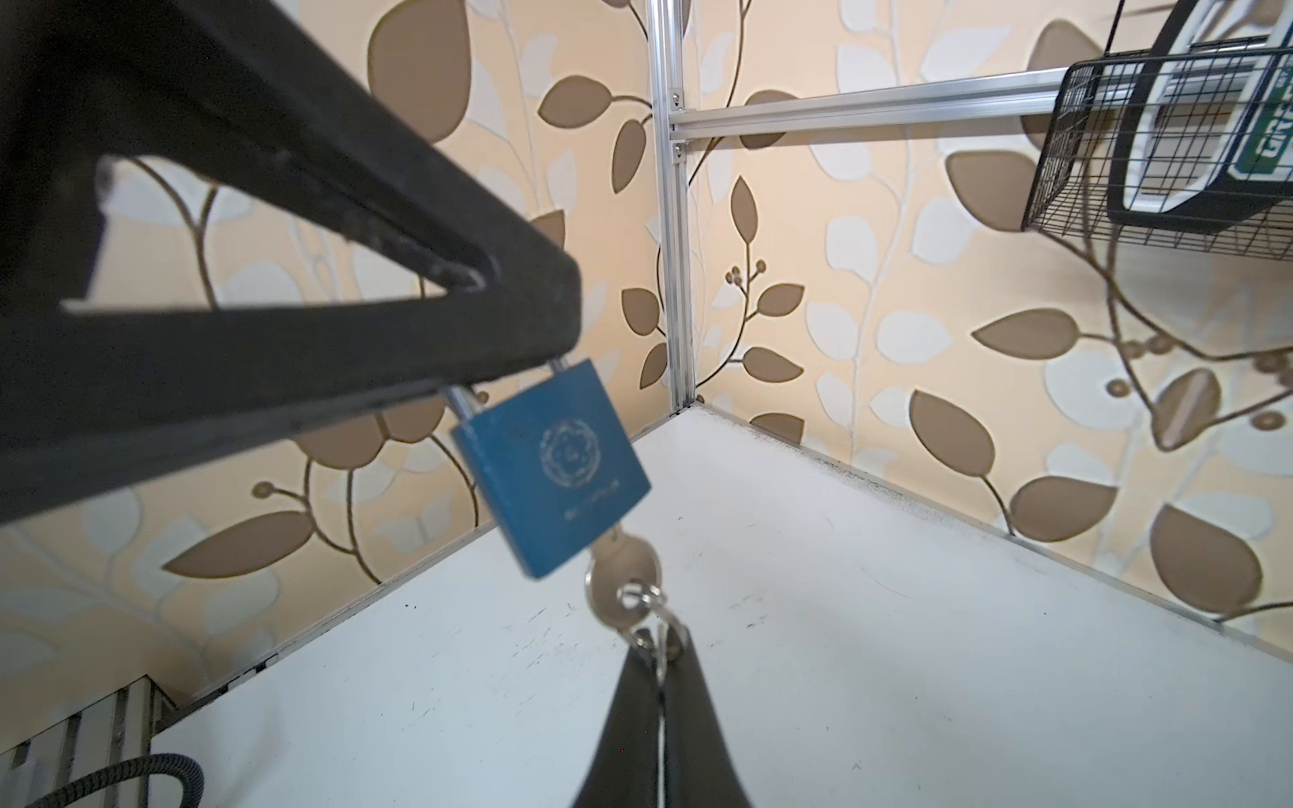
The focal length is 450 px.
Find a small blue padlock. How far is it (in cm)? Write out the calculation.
Pixel: (545, 447)
Endpoints: (519, 394), (592, 542)
Size in the image = √((592 - 519)² + (542 - 394)²) = 165 px
Real size ≈ 2.3 cm
Distance = focal length · real size / size in the image = 450 · 2.3 / 165 = 6.3 cm
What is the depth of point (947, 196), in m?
0.468
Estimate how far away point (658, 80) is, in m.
0.646
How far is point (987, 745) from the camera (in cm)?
34.2
